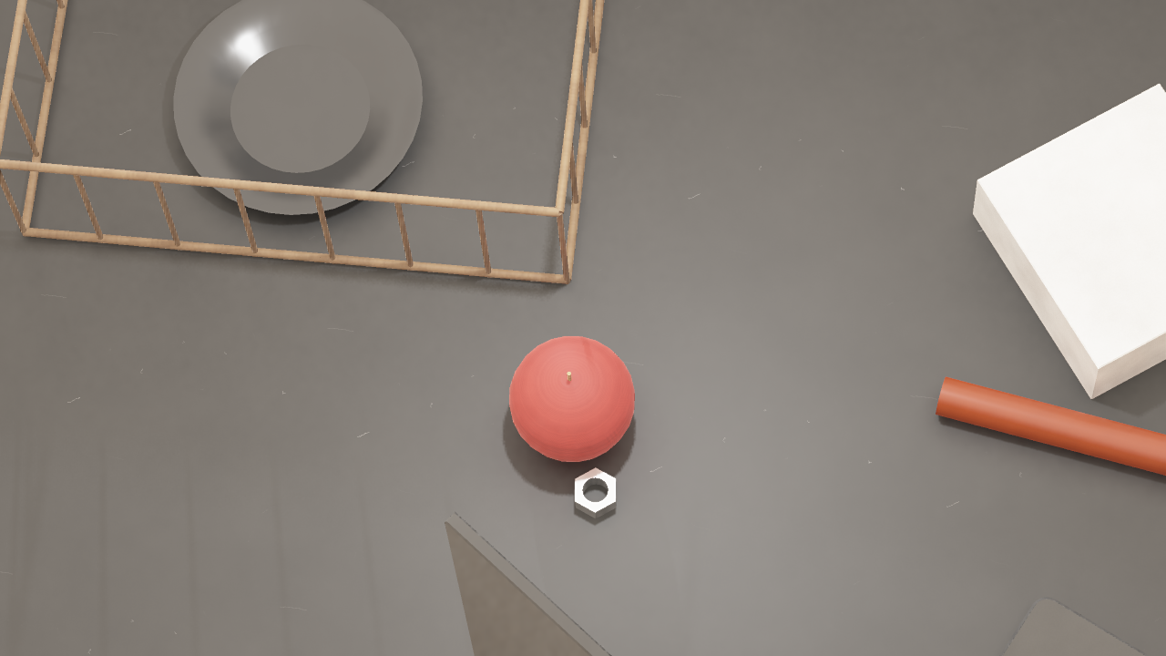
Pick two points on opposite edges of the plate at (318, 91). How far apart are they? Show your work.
Physical size ~ 16.2 cm
Opposite edges: (176, 79), (421, 100)
Size in the image = sqrt((421 - 176)**2 + (100 - 79)**2) = 246 px
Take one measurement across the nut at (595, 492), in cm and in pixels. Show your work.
Physical size ~ 3.2 cm
Opposite edges: (595, 468), (595, 517)
Size in the image = 517 - 468 = 49 px
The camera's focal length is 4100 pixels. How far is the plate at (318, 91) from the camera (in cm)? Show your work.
Distance from the camera = focal length * physical size / size in the image = 4100 * 16.2 / 246 = 270.0 cm
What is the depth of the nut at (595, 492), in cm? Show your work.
Distance from the camera = focal length * physical size / size in the image = 4100 * 3.2 / 49 = 267.8 cm
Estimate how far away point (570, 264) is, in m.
2.649
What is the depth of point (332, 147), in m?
2.687
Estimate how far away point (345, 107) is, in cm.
269.7
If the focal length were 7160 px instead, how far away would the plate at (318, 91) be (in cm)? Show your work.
Distance from the camera = focal length * physical size / size in the image = 7160 * 16.2 / 246 = 471.5 cm
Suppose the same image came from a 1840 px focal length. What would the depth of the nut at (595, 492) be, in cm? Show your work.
Distance from the camera = focal length * physical size / size in the image = 1840 * 3.2 / 49 = 120.2 cm
